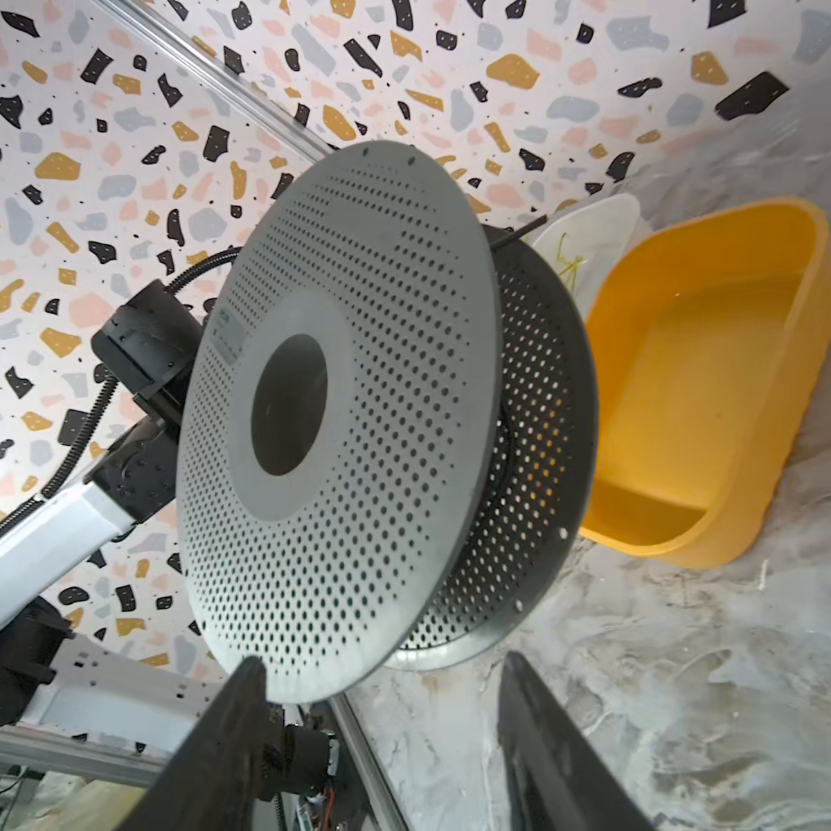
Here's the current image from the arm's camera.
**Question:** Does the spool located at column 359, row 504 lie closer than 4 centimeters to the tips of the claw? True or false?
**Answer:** False

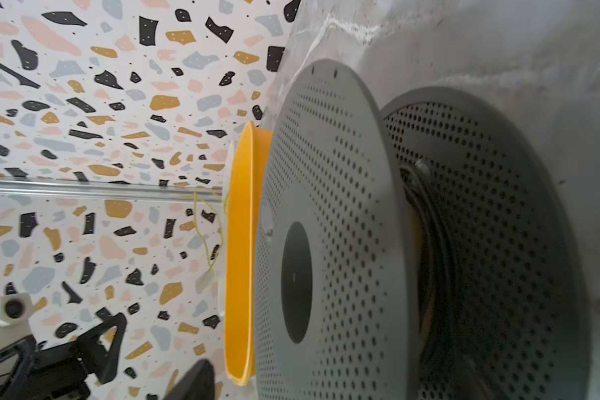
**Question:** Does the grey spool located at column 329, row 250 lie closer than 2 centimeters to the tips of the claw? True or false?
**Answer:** False

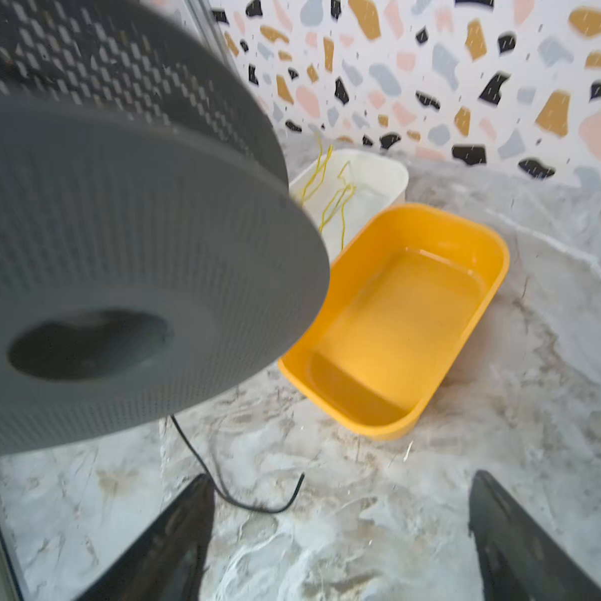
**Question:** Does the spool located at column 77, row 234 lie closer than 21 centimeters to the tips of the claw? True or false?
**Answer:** True

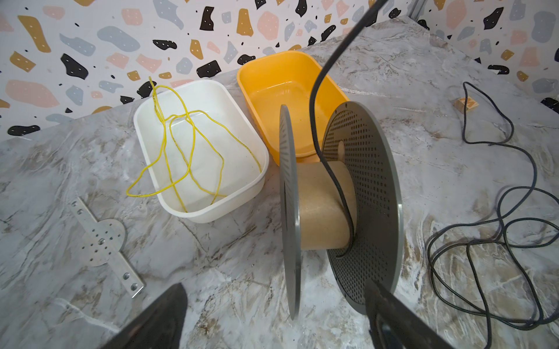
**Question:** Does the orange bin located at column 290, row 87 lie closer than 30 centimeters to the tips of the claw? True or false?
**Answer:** False

